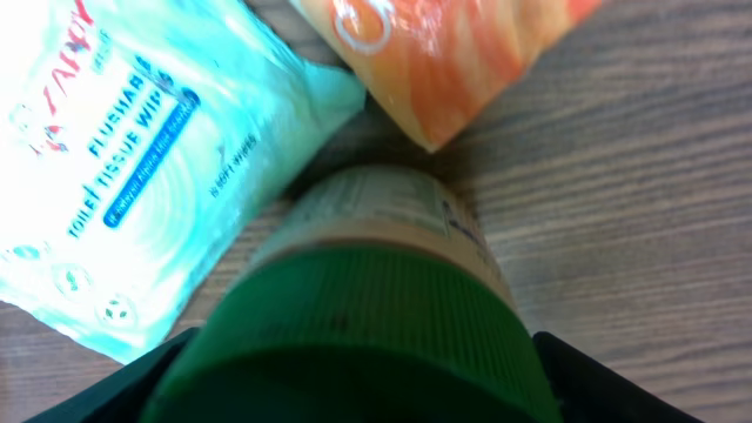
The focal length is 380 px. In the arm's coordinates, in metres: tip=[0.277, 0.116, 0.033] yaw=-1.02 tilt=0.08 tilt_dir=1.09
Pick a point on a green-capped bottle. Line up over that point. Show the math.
Green-capped bottle: pixel (354, 342)
Spot straight below the gripper: (378, 266)
Gap right in the image ~ -0.001 m
Gap up in the image ~ 0.029 m (measured in the arm's xy plane; from this camera angle, the point appears below the landing spot)
Image right, in the arm's axes = (cos(yaw), sin(yaw)) = (cos(-1.02), sin(-1.02)) = (0.523, -0.852)
Image up, in the arm's axes = (-sin(yaw), cos(yaw)) = (0.852, 0.523)
Move = gap right * image right + gap up * image up = -0.001 * (0.523, -0.852) + 0.029 * (0.852, 0.523) = (0.024, 0.016) m
Target = tip + move = (0.277, 0.116) + (0.024, 0.016) = (0.301, 0.132) m
Length of the move = sqrt(0.024**2 + 0.016**2) = 0.029 m
Lined up already (within 0.02 m)? 0.029 >= 0.02, so no
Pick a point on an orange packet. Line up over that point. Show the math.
Orange packet: pixel (447, 48)
Spot straight below the gripper: (378, 266)
Gap right in the image ~ 0.016 m
Gap up in the image ~ 0.070 m
Image right, in the arm's axes = (cos(yaw), sin(yaw)) = (cos(-1.02), sin(-1.02)) = (0.523, -0.852)
Image up, in the arm's axes = (-sin(yaw), cos(yaw)) = (0.852, 0.523)
Move = gap right * image right + gap up * image up = 0.016 * (0.523, -0.852) + 0.070 * (0.852, 0.523) = (0.068, 0.023) m
Target = tip + move = (0.277, 0.116) + (0.068, 0.023) = (0.345, 0.139) m
Length of the move = sqrt(0.068**2 + 0.023**2) = 0.072 m
Lined up already (within 0.02 m)? 0.072 >= 0.02, so no
